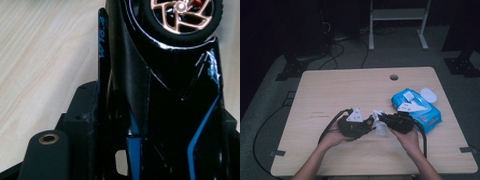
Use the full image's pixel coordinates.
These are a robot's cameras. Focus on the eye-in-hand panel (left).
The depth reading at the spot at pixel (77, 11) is 24.2 cm.
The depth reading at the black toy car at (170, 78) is 7.0 cm.
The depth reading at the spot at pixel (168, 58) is 6.9 cm.
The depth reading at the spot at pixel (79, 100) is 8.5 cm.
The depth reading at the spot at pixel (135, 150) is 7.1 cm.
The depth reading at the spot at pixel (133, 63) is 7.2 cm.
